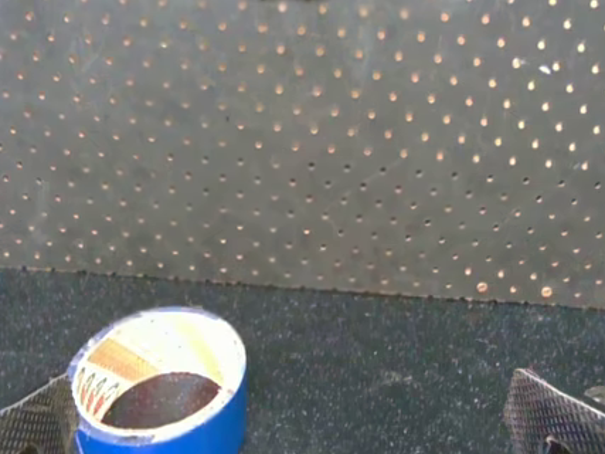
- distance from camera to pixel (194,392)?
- Maybe 11 in.
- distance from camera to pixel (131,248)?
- Maybe 15 in.
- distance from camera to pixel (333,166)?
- Maybe 13 in.
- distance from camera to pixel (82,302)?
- Maybe 14 in.
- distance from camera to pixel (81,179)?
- Maybe 14 in.
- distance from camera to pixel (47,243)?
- Maybe 15 in.
